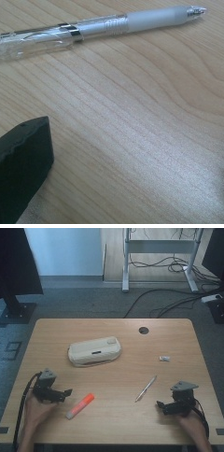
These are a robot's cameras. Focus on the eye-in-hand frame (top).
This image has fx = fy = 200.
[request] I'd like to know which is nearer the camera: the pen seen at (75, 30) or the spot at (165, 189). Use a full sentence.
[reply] Comparing how far the pen seen at (75, 30) and the spot at (165, 189) are from the camera, the nearer is the spot at (165, 189).
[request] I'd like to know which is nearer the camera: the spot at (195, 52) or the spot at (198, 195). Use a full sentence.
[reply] Comparing how far the spot at (195, 52) and the spot at (198, 195) are from the camera, the nearer is the spot at (198, 195).
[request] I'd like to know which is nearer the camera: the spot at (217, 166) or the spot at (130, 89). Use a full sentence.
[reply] Comparing how far the spot at (217, 166) and the spot at (130, 89) are from the camera, the nearer is the spot at (217, 166).
